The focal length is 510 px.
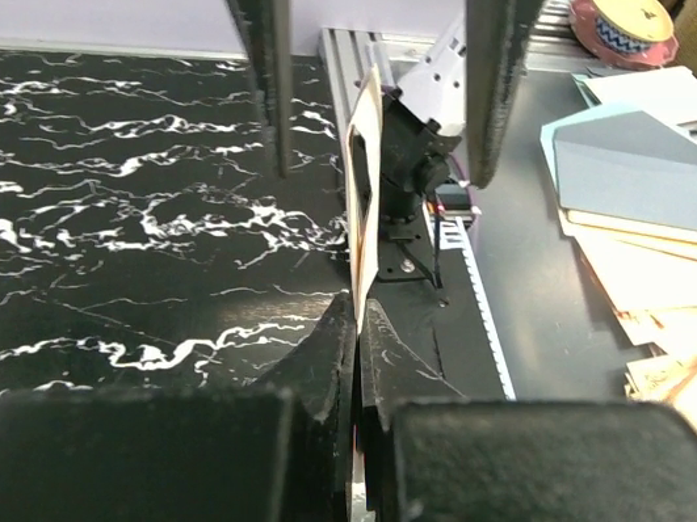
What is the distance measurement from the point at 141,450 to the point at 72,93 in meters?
0.672

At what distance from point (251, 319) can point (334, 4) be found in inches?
18.50

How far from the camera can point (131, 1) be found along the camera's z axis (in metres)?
0.644

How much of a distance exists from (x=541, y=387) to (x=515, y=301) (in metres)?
0.096

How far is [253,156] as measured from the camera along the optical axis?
1.945 ft

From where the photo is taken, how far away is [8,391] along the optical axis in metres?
0.426

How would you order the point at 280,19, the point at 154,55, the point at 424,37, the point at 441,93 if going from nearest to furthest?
1. the point at 280,19
2. the point at 441,93
3. the point at 154,55
4. the point at 424,37

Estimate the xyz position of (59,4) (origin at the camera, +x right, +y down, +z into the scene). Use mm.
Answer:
(-358, -319, 633)

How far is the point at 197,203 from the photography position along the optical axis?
1.795 ft

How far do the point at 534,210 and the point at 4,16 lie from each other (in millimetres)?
695

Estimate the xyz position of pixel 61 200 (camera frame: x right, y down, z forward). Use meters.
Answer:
(-0.290, -0.062, 0.522)

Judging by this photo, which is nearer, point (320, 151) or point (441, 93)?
point (441, 93)

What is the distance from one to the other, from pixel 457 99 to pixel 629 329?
32.3cm

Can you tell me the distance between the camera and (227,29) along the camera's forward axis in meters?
0.694

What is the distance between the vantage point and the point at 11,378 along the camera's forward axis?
432 mm

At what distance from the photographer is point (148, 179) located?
0.553 meters

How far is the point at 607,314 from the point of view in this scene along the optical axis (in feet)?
1.845

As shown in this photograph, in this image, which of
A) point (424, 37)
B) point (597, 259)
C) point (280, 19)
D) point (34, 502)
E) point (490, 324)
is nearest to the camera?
point (34, 502)

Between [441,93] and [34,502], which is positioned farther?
[441,93]

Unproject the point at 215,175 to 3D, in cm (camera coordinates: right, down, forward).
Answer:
(-14.6, -9.6, 57.0)

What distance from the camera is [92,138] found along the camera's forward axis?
0.567m

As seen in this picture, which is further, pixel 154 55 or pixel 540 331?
pixel 154 55

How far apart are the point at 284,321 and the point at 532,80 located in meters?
0.545
